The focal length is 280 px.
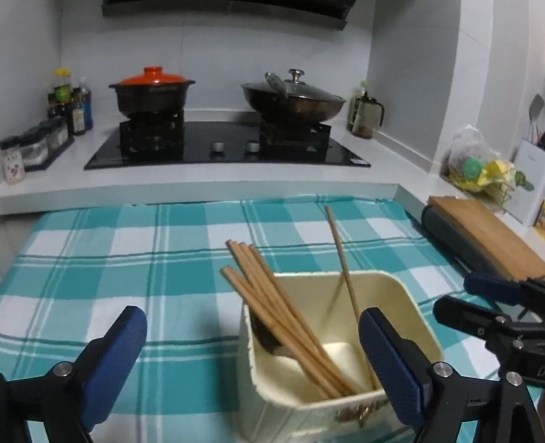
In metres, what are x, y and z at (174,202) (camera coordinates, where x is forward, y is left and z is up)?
(0.558, 0.200, 0.040)

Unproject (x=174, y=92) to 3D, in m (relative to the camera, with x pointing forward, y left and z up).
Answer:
(0.670, 0.255, 0.347)

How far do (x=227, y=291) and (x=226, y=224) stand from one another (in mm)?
166

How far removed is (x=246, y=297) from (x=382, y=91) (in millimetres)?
1097

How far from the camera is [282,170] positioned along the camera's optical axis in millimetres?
650

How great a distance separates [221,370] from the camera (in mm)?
282

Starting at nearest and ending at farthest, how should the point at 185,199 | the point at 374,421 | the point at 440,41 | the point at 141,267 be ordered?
1. the point at 374,421
2. the point at 141,267
3. the point at 185,199
4. the point at 440,41

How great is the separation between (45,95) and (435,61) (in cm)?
128.1

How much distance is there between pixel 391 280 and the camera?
0.877 ft

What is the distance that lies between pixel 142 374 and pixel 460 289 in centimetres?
54.4

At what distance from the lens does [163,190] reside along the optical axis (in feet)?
1.767

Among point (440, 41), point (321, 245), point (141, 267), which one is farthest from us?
point (440, 41)

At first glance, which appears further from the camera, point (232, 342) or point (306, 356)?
point (232, 342)

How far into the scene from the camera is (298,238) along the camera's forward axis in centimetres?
52.0

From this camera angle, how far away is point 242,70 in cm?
96.7

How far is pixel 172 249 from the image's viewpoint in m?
0.446

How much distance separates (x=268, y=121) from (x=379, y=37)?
0.666m

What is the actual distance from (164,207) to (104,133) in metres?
0.513

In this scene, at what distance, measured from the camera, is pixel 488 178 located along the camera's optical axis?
0.646 m

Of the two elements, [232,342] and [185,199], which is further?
[185,199]

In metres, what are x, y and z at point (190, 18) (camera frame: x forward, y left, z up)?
(0.799, 0.277, 0.735)

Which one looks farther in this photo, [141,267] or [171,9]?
[171,9]

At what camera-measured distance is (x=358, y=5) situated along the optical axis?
2.978 feet
